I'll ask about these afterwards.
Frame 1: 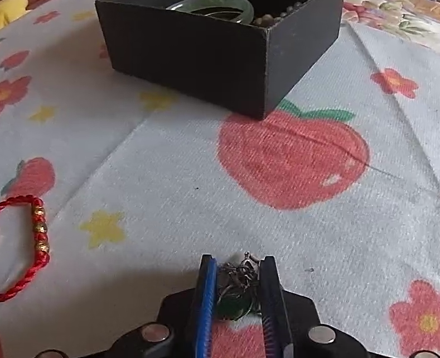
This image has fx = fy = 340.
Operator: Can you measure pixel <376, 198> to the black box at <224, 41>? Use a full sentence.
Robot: A straight line from pixel <376, 198> to the black box at <224, 41> would be 107 millimeters long.
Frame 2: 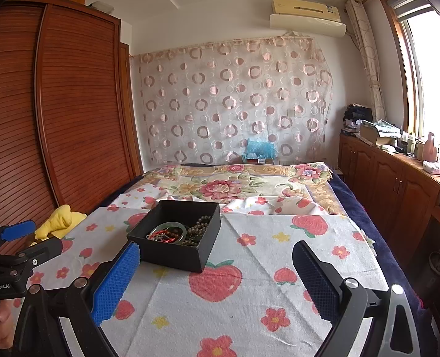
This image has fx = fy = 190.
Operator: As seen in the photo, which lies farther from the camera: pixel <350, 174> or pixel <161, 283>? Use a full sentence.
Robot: Between pixel <161, 283> and pixel <350, 174>, the one that lies farther from the camera is pixel <350, 174>.
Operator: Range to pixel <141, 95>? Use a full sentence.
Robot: Seen from the camera, pixel <141, 95> lies at a depth of 2096 millimeters.
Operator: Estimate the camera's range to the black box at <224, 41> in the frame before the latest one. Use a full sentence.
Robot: The depth of the black box at <224, 41> in the frame before the latest one is 163 millimeters.
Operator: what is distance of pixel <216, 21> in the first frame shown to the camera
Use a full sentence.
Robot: The distance between the lens and pixel <216, 21> in the first frame shown is 156 millimeters.
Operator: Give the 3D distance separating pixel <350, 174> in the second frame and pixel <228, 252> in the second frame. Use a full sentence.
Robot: The distance from pixel <350, 174> in the second frame to pixel <228, 252> in the second frame is 1956 millimeters.
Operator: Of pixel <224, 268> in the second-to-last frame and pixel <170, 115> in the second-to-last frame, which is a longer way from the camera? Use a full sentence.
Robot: Measured from the camera, the farther of pixel <224, 268> in the second-to-last frame and pixel <170, 115> in the second-to-last frame is pixel <170, 115> in the second-to-last frame.
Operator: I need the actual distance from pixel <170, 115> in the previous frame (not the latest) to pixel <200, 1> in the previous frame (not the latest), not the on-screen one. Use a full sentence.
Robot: A straight line from pixel <170, 115> in the previous frame (not the latest) to pixel <200, 1> in the previous frame (not the latest) would be 108 millimeters long.
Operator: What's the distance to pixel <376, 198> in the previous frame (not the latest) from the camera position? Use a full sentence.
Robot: Pixel <376, 198> in the previous frame (not the latest) appears at a camera distance of 151 millimeters.
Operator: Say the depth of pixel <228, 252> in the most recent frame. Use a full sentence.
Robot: Pixel <228, 252> in the most recent frame appears at a camera distance of 305 millimeters.
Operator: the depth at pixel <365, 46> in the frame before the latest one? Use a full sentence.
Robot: In camera coordinates, pixel <365, 46> in the frame before the latest one has a depth of 246 millimeters.
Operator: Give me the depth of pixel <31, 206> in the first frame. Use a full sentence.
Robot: The depth of pixel <31, 206> in the first frame is 156 millimeters.
